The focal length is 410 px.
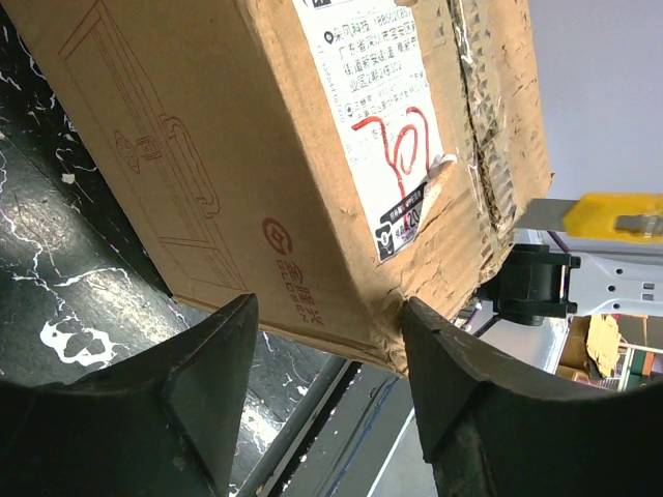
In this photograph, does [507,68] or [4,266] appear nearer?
[507,68]

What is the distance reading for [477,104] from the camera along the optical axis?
6.59 inches

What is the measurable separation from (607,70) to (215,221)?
607mm

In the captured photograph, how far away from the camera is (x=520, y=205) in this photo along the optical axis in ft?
0.661

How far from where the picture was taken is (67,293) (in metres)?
0.234

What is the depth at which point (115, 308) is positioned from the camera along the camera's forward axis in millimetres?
252

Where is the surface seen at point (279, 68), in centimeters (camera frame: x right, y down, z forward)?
(-1.4, -4.7, 10.3)

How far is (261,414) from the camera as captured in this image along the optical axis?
13.30 inches

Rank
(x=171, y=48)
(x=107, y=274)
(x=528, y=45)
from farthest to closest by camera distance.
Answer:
(x=107, y=274) → (x=528, y=45) → (x=171, y=48)

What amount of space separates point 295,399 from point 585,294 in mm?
314

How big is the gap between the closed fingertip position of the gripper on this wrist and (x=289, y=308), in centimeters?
2.8

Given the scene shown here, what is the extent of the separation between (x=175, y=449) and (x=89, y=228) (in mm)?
209

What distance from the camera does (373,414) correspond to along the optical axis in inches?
17.39

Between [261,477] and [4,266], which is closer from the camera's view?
[4,266]

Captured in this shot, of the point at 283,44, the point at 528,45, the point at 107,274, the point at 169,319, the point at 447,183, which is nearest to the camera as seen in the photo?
the point at 283,44

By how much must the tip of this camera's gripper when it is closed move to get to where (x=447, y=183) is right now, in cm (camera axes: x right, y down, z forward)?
(4.6, -4.6, 0.8)

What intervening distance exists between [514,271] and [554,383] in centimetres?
40.4

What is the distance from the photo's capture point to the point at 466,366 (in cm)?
8.3

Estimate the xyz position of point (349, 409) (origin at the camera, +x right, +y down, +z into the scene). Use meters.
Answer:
(0.017, 0.162, 0.415)

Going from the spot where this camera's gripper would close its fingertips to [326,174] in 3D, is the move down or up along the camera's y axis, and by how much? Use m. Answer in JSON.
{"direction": "up", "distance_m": 0.042}

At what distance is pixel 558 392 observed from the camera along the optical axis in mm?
63

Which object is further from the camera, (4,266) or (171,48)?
(4,266)

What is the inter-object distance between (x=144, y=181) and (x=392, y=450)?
41.1cm

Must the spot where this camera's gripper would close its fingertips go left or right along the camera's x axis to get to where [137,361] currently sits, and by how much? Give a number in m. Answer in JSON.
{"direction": "left", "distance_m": 0.039}

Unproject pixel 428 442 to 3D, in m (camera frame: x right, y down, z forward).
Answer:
(0.026, 0.052, 0.109)

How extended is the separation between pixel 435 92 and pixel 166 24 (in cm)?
9.3

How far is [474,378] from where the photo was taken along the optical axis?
75mm
